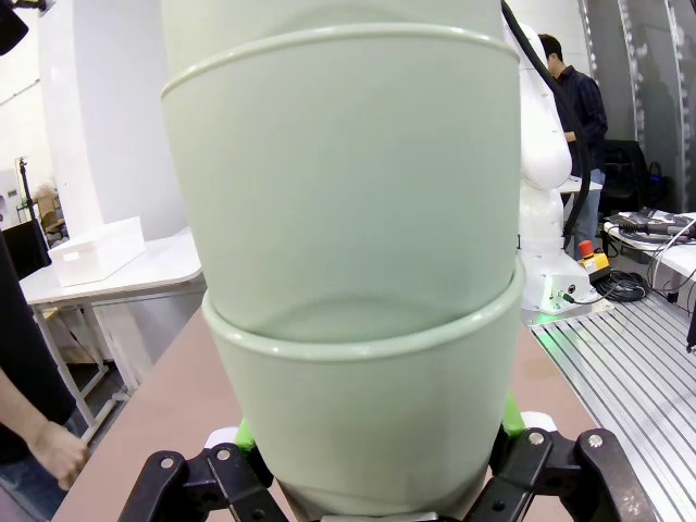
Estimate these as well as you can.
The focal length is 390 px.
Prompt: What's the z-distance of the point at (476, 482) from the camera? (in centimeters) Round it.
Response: 10

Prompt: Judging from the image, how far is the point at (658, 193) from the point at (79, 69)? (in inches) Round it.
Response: 159

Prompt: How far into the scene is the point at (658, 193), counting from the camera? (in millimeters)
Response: 2456

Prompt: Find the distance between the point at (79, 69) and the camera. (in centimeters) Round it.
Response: 151

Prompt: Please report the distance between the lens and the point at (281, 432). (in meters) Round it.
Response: 0.08

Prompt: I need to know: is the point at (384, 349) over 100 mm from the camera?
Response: No

